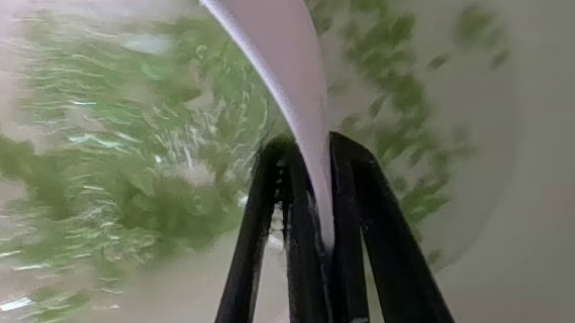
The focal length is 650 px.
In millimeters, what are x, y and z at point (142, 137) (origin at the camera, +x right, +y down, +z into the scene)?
(-36, -6, 160)

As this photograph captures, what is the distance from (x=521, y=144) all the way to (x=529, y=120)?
0.010 m

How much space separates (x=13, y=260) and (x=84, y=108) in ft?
0.140

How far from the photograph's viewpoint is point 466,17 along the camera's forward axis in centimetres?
27.5

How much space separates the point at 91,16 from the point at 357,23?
16.2cm

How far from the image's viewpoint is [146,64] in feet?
0.509

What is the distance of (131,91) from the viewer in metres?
0.158

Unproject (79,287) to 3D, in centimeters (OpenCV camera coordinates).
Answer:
(-5.3, 3.2, 16.0)

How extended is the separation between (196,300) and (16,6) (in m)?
0.082

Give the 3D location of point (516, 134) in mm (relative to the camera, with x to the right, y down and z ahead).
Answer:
(93, -11, 270)

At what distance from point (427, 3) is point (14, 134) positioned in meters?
0.185

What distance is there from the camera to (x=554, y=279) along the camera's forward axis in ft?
0.676

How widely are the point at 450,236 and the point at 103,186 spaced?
175 mm

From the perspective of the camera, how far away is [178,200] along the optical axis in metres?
0.161

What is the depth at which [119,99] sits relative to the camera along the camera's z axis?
159mm

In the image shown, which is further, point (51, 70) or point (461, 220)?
point (461, 220)

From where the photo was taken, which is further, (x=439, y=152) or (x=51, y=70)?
(x=439, y=152)

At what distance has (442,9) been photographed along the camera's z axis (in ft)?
0.913

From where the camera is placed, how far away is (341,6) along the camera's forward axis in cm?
29.2

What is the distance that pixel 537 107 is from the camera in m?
0.261
